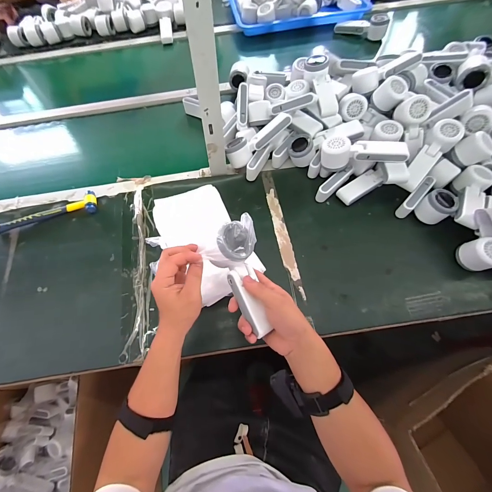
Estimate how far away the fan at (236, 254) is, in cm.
37.8
